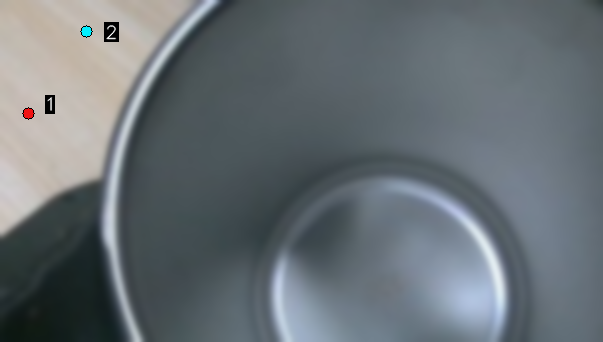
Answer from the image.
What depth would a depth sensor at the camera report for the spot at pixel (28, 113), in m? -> 0.205
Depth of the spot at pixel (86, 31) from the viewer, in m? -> 0.215
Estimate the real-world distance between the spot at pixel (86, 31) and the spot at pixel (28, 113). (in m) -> 0.035
